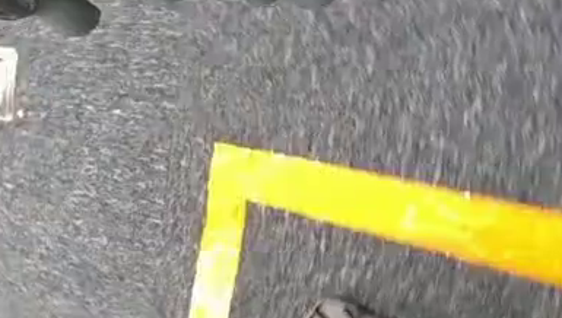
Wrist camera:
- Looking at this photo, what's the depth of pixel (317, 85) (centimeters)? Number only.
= 62.1
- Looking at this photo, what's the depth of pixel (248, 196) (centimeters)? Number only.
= 66.0
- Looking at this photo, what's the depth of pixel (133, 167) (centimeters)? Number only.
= 73.5
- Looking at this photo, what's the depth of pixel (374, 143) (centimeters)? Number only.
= 59.4
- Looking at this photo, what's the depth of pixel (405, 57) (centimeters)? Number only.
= 58.1
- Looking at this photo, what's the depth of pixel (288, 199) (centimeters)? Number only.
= 63.7
